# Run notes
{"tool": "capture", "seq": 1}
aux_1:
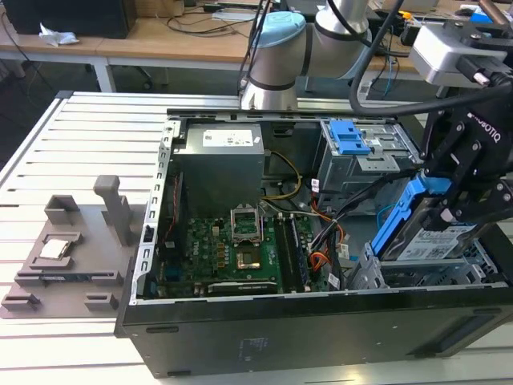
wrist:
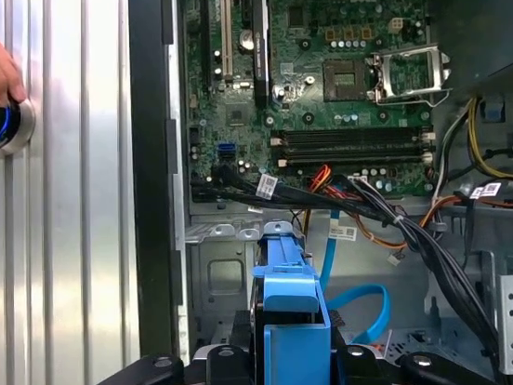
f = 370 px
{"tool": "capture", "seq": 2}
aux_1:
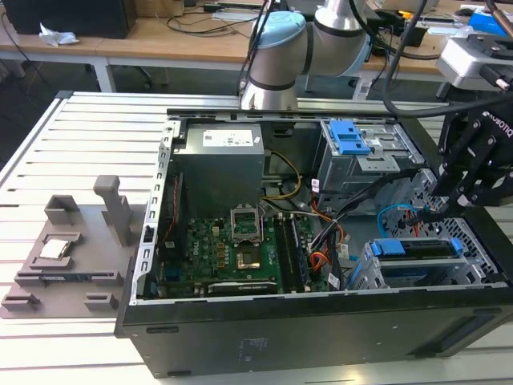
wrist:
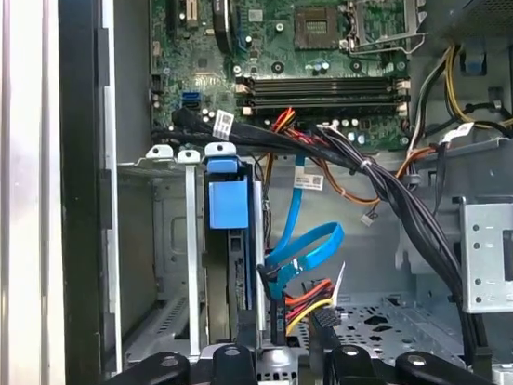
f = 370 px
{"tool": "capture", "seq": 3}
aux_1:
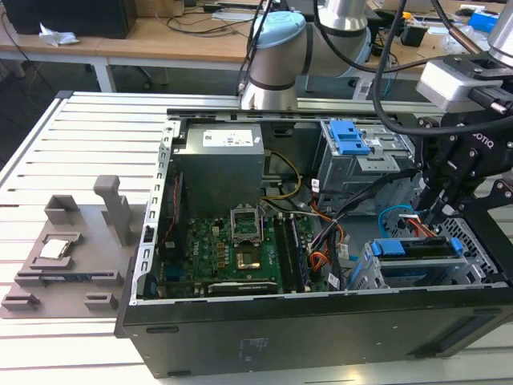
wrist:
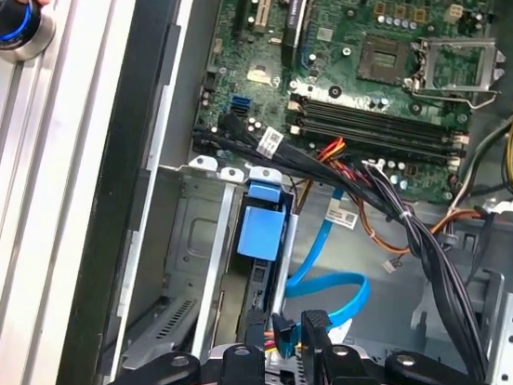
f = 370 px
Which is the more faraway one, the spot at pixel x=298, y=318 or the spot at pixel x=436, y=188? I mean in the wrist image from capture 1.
It's the spot at pixel x=436, y=188.

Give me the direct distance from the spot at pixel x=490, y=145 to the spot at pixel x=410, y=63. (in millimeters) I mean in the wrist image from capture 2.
The distance is about 168 millimeters.

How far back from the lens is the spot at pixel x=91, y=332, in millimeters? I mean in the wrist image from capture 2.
It's roughly 191 millimeters from the lens.

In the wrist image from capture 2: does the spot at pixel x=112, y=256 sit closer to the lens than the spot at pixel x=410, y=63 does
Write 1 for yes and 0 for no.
1

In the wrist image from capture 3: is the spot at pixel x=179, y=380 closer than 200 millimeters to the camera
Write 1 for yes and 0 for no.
1

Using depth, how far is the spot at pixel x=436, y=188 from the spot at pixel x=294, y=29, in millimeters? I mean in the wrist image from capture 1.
Somewhere around 212 millimeters.

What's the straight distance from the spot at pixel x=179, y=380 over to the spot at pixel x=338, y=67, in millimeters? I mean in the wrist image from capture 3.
Estimated: 304 millimeters.

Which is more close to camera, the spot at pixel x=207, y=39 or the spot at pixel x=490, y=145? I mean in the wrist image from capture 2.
Should be the spot at pixel x=490, y=145.

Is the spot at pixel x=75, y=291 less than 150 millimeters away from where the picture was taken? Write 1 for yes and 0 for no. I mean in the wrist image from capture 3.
0

